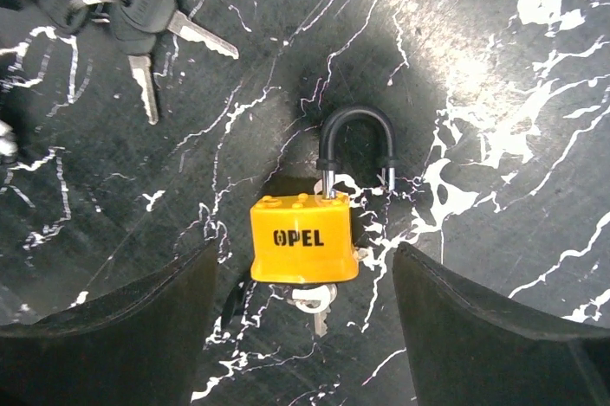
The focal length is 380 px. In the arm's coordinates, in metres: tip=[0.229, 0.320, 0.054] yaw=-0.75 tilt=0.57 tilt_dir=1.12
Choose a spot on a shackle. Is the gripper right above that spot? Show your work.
Shackle: pixel (347, 113)
Going straight down, the gripper lands at: (310, 236)
Offset right in the image ≈ 0.012 m
Offset up in the image ≈ 0.050 m
Image right, in the arm's axes = (cos(yaw), sin(yaw)) = (cos(-0.75), sin(-0.75)) = (0.732, -0.682)
Image up, in the arm's axes = (-sin(yaw), cos(yaw)) = (0.682, 0.732)
Move = offset right * image right + offset up * image up = 0.012 * (0.732, -0.682) + 0.050 * (0.682, 0.732) = (0.043, 0.028) m
Target = tip + move = (0.229, 0.320) + (0.043, 0.028) = (0.272, 0.348) m
Length of the move = sqrt(0.043^2 + 0.028^2) = 0.051 m
Lined up (within 0.02 m)? 0.051 >= 0.02, so no
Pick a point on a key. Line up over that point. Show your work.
Key: pixel (148, 8)
Going straight down, the gripper lands at: (310, 236)
Offset right in the image ≈ -0.073 m
Offset up in the image ≈ 0.093 m
Image right, in the arm's axes = (cos(yaw), sin(yaw)) = (cos(-0.75), sin(-0.75)) = (0.732, -0.682)
Image up, in the arm's axes = (-sin(yaw), cos(yaw)) = (0.682, 0.732)
Move = offset right * image right + offset up * image up = -0.073 * (0.732, -0.682) + 0.093 * (0.682, 0.732) = (0.010, 0.118) m
Target = tip + move = (0.229, 0.320) + (0.010, 0.118) = (0.239, 0.438) m
Length of the move = sqrt(0.010^2 + 0.118^2) = 0.118 m
Lined up before moving (within 0.02 m)? 0.118 >= 0.02, so no
